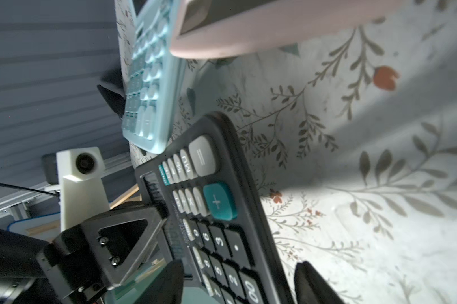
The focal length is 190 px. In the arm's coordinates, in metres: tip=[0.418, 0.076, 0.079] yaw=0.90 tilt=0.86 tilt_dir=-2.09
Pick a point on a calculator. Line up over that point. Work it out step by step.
Calculator: pixel (157, 70)
Going straight down, the gripper lands at: (316, 202)
Error right in the image: about -0.113 m
Error up in the image: about 0.071 m
Image right, in the arm's axes = (cos(yaw), sin(yaw)) = (cos(0.90), sin(0.90)) = (0.622, 0.783)
Image up, in the arm's axes = (-sin(yaw), cos(yaw)) = (-0.783, 0.622)
Move = error right * image right + error up * image up = -0.113 * (0.622, 0.783) + 0.071 * (-0.783, 0.622) = (-0.126, -0.044) m
Target = tip + move = (0.418, 0.076) + (-0.126, -0.044) = (0.292, 0.032) m
Length of the move = sqrt((-0.126)^2 + (-0.044)^2) = 0.133 m
Lined up before moving (within 0.02 m)? 0.133 >= 0.02, so no
